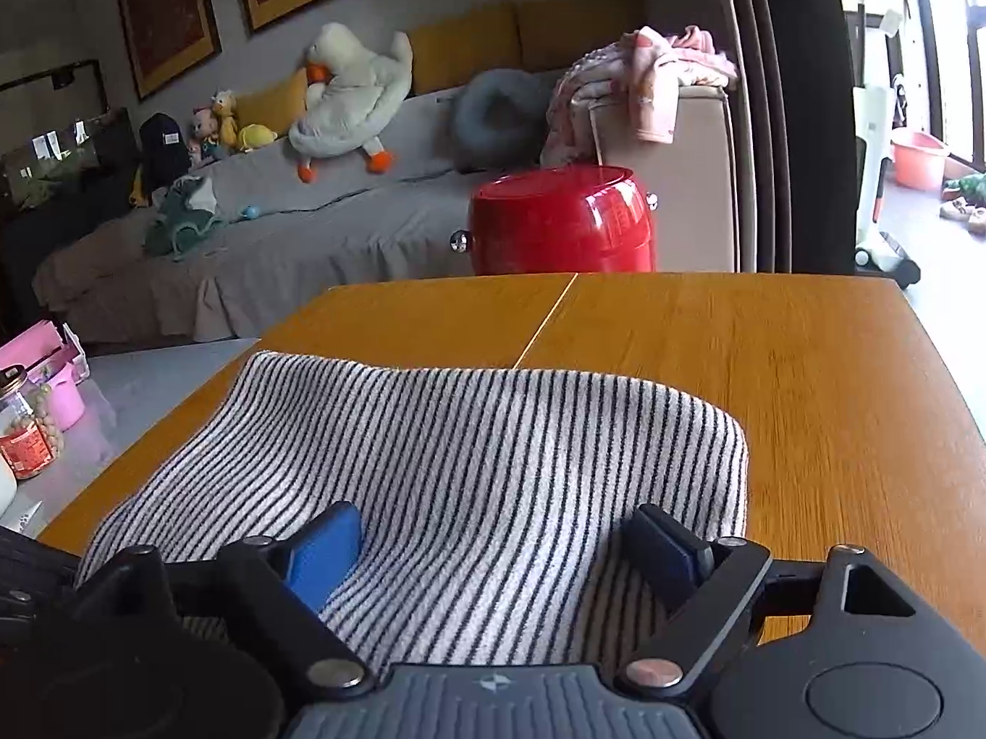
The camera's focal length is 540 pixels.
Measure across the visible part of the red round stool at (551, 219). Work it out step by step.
Real size ≈ 23.8 cm
Endpoints: (469, 221), (652, 217)
Apparent size = √((652 − 469)² + (221 − 217)²) = 183 px
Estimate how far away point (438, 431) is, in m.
0.145
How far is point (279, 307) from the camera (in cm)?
125.9
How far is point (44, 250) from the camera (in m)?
1.739
